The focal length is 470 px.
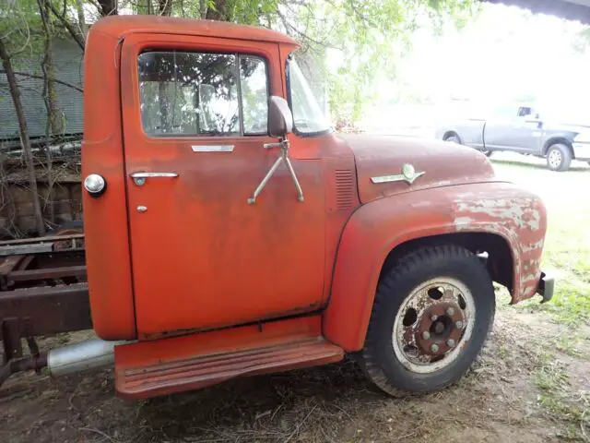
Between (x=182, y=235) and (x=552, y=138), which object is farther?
(x=552, y=138)

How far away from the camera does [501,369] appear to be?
326 centimetres

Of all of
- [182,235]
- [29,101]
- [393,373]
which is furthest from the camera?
[29,101]

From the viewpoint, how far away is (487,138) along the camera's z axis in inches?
518

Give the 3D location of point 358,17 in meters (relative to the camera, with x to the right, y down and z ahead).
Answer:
(0.88, -2.83, 6.54)

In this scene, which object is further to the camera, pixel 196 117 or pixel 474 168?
pixel 474 168

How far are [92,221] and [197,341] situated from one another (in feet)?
2.86

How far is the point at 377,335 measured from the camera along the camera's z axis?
9.00 feet

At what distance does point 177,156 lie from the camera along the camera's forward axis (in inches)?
91.8

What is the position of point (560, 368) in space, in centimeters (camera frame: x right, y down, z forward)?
(185, 102, 326)

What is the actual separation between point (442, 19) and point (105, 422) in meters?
6.41

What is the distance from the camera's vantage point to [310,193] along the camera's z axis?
2.58m

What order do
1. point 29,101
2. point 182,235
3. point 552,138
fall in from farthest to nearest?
1. point 552,138
2. point 29,101
3. point 182,235

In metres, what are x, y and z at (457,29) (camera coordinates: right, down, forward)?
(2.25, -2.65, 6.50)

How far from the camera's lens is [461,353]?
3008mm

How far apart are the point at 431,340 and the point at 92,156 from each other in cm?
218

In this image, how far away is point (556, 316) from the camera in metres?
4.04

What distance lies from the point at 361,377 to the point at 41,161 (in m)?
4.69

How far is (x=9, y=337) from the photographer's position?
254cm

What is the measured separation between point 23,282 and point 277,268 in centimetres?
175

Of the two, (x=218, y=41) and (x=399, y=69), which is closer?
(x=218, y=41)

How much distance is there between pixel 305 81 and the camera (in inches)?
110

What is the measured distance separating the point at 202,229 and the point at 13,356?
4.19 feet
